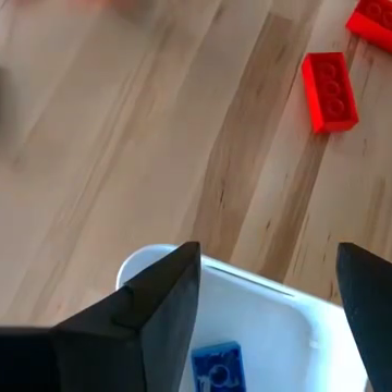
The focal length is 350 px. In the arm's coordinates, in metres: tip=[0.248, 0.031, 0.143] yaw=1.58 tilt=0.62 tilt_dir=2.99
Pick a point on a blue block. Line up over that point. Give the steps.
Blue block: pixel (216, 365)
Spot straight below the gripper: (232, 281)
Error right in the image ≈ -0.012 m
Error up in the image ≈ -0.054 m
Image right, in the arm's axes = (cos(yaw), sin(yaw)) = (cos(1.58), sin(1.58)) = (-0.009, 1.000)
Image up, in the arm's axes = (-sin(yaw), cos(yaw)) = (-1.000, -0.009)
Move = error right × image right + error up × image up = -0.012 × (-0.009, 1.000) + (-0.054) × (-1.000, -0.009) = (0.054, -0.012) m
New position = tip + move = (0.248, 0.031) + (0.054, -0.012) = (0.302, 0.019) m
Length of the move = √(0.054² + (-0.012)²) = 0.055 m
Already lined up (within 0.02 m)? 0.055 ≥ 0.02, so no
